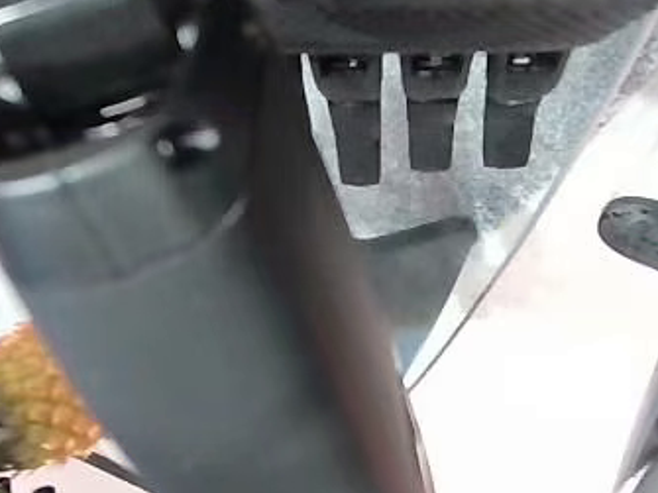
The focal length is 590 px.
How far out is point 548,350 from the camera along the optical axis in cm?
70.6

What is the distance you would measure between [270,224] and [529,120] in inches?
5.32

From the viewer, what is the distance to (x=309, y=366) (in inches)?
2.44

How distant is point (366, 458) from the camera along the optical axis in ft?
0.236

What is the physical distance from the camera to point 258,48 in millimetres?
60

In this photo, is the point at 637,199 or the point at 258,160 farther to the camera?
the point at 637,199

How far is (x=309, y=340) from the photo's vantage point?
2.40 inches

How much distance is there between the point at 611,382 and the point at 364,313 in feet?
2.325

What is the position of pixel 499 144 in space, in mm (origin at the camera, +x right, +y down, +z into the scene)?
(53, -32, 176)

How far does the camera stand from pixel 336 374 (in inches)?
2.55

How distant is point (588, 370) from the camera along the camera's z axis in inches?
27.10

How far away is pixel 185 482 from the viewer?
6.8cm

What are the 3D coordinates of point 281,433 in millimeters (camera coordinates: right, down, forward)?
(-5, 20, 65)

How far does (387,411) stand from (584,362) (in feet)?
2.266

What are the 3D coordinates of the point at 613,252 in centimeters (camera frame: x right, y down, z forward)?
(31.1, 0.6, 62.1)

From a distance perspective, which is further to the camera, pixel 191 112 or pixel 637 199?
pixel 637 199

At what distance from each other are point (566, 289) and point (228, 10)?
67.6 centimetres

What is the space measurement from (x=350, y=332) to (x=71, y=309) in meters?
0.028

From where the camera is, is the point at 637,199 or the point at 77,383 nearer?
the point at 77,383

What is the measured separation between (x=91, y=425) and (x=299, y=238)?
30.9 cm

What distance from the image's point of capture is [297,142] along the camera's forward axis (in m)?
0.063
